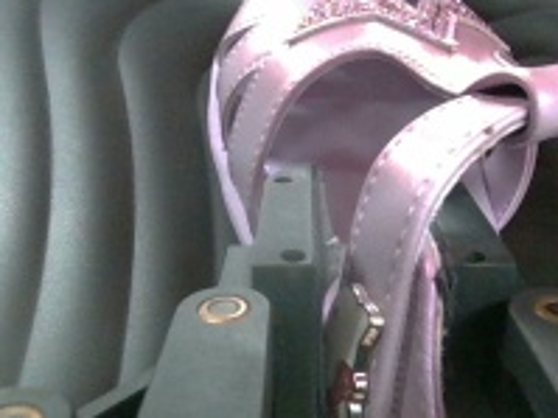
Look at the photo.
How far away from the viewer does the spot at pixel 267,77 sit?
11.0 centimetres.
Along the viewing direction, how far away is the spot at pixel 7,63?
16.8 centimetres.
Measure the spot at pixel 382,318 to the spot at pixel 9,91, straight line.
12.7 centimetres.
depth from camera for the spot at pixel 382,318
8.1 centimetres.
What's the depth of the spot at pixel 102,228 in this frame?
14.8 centimetres.
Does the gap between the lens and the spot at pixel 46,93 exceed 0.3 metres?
Nope.
